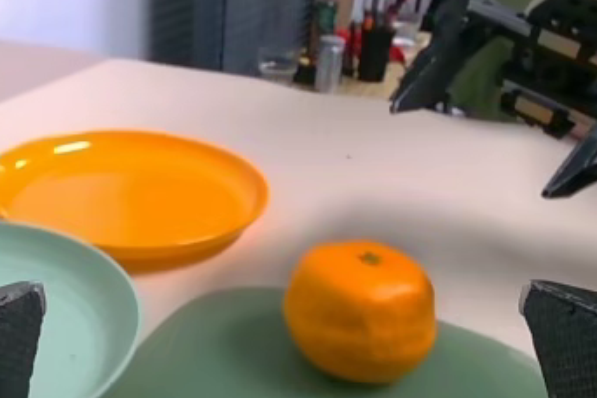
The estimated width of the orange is 0.067 m.
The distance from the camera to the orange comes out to 0.297 m.
